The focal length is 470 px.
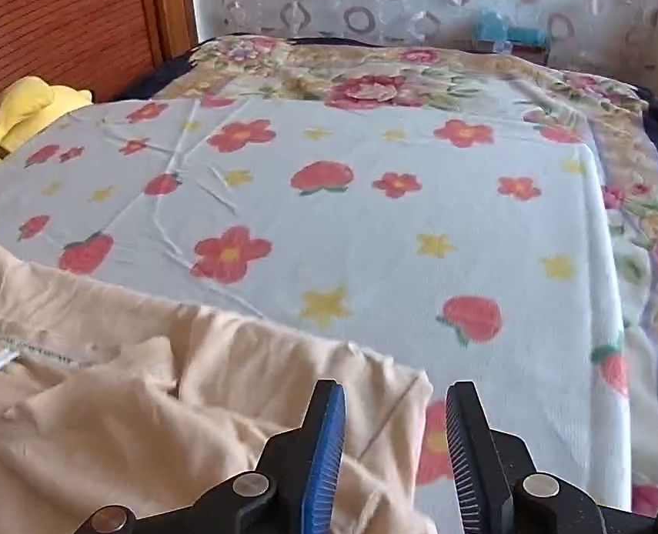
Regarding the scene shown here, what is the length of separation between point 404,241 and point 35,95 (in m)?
0.766

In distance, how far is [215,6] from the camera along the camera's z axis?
2.148 metres

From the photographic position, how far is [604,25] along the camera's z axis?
5.131 ft

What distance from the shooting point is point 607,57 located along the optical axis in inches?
64.86

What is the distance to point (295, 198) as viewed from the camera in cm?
33.3

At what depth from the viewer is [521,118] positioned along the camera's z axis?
39.58 inches

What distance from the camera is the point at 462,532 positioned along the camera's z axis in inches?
6.10

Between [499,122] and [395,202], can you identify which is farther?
[499,122]

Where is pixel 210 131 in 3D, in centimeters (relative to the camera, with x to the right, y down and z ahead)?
(-11.6, -12.8, 43.5)

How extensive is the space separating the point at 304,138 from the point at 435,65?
103.1cm

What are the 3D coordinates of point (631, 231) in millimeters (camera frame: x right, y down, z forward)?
(500, -63, 676)

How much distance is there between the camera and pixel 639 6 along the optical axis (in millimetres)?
1441

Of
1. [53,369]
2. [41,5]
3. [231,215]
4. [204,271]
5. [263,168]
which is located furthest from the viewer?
[41,5]

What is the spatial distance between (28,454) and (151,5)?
4.967ft

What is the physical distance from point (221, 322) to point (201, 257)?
0.072 metres

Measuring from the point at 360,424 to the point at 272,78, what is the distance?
1.249 meters

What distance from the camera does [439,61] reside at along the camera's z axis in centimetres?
129.2

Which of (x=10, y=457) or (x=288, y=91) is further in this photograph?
(x=288, y=91)

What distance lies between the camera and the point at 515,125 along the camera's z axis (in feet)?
1.320

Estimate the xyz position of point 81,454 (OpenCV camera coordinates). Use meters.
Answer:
(-0.105, 0.075, 0.167)

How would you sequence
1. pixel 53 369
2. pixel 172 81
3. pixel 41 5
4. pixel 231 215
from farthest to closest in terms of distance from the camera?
pixel 172 81 > pixel 41 5 > pixel 231 215 > pixel 53 369

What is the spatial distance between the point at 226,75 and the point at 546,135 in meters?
1.100

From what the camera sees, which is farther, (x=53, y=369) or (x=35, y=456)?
(x=53, y=369)
